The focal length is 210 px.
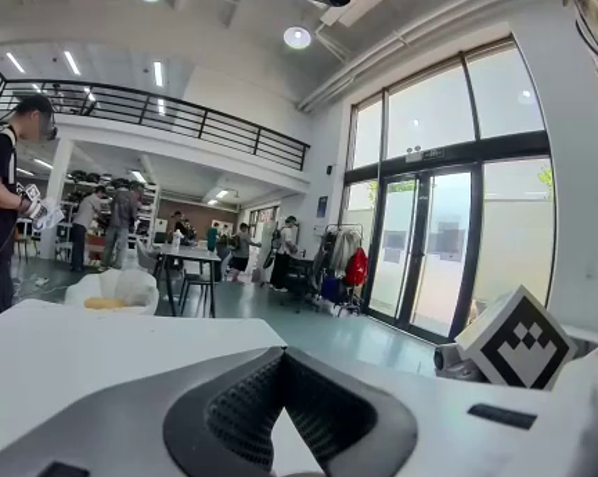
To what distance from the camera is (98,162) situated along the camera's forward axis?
3.729 m

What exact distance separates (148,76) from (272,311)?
697.4cm

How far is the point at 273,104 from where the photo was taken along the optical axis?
4.526 metres

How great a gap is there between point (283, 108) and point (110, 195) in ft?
13.847

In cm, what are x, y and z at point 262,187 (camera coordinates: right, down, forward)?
(-94.2, -134.2, 531.3)

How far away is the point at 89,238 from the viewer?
3022mm

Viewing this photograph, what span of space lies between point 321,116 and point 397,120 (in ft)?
6.744

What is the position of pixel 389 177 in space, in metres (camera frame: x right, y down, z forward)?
(1.533, -1.031, 3.368)

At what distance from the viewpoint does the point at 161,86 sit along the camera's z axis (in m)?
4.583

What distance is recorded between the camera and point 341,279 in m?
3.327

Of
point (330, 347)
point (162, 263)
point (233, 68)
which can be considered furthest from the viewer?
point (233, 68)

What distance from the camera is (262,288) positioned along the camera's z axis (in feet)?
14.125

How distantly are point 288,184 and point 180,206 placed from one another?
4.445 metres

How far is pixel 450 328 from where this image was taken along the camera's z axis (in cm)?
227.6

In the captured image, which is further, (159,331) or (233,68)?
(233,68)

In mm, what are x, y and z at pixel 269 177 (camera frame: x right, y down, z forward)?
(-628, -1317, 4385)

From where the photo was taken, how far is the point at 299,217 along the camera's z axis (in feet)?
16.399

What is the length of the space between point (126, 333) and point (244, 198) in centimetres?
648.3

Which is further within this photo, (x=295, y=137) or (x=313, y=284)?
(x=295, y=137)

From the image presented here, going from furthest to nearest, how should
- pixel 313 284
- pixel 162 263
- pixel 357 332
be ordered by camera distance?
pixel 313 284
pixel 357 332
pixel 162 263

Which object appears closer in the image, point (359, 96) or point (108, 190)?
point (108, 190)

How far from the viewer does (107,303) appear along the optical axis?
1308 millimetres

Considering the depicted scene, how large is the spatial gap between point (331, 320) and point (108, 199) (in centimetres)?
441.8
